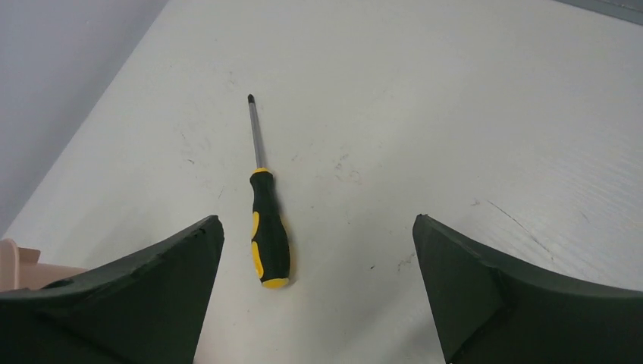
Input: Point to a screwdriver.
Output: <268, 220>
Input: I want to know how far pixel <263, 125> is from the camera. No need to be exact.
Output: 13 in.
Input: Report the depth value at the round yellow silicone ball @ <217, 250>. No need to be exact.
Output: I can't spot any round yellow silicone ball.
